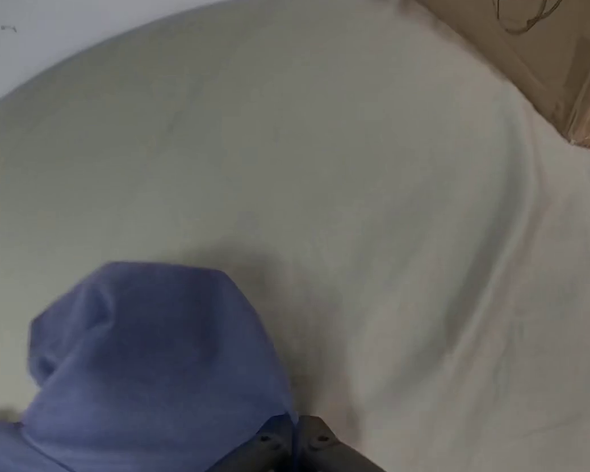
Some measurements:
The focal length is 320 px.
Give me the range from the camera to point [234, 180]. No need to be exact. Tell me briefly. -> Looks like 0.23 m.
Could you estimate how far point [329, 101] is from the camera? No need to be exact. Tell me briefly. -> 0.28 m, roughly.
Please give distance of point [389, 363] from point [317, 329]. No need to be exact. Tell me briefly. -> My estimate is 0.04 m.
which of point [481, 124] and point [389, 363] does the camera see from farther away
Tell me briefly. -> I think point [481, 124].
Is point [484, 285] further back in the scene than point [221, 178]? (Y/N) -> N
